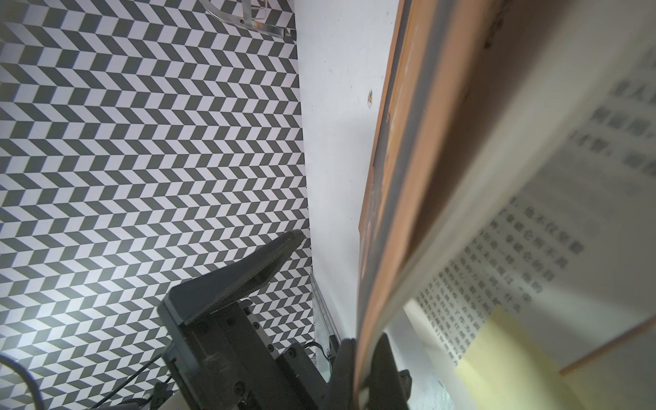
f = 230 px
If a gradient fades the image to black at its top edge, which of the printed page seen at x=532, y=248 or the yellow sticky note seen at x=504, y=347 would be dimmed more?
the printed page
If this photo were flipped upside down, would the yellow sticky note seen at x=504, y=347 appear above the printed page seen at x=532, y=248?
yes
